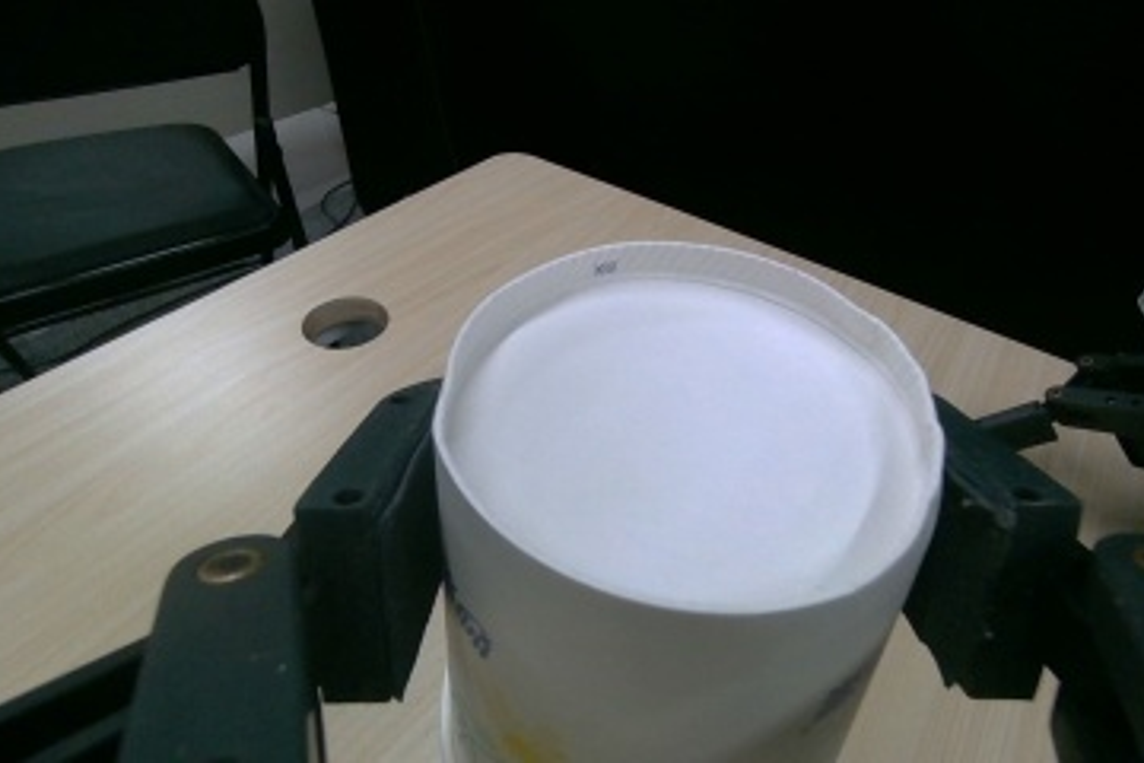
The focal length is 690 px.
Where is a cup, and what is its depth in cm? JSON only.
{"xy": [687, 437], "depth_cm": 8.1}
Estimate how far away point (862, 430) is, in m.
0.082
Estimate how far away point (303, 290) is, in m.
0.426
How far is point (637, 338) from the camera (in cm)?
9.2
